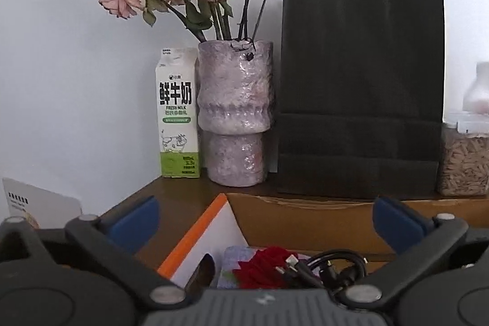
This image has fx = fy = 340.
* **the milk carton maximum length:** 9.2 in
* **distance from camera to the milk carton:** 22.6 in
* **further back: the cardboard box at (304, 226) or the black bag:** the black bag
